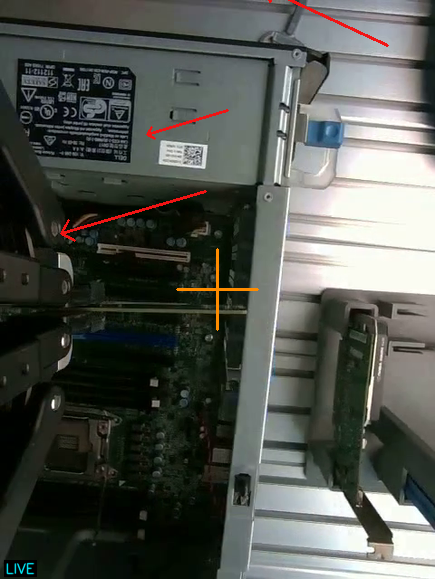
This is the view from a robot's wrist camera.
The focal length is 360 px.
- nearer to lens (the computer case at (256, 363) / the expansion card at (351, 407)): computer case
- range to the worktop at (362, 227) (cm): 35.6
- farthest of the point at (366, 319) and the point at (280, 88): point at (366, 319)
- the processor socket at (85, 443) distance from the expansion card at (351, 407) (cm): 25.9
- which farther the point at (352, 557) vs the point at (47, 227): point at (352, 557)
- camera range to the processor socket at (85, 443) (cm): 35.7
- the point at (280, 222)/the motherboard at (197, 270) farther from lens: motherboard at (197, 270)
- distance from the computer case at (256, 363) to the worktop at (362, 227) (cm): 22.6
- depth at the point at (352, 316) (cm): 32.8
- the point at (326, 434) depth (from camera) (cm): 37.2
